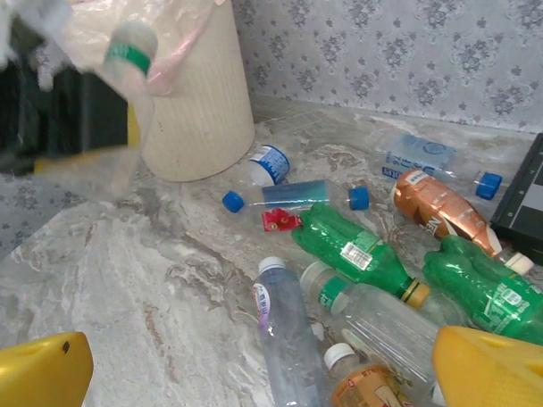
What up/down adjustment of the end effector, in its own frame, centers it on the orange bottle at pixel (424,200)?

8.7 cm down

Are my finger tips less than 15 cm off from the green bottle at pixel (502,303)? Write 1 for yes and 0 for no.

0

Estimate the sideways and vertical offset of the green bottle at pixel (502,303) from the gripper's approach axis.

21.8 cm right; 13.2 cm down

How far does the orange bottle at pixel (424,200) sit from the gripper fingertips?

~37.3 cm

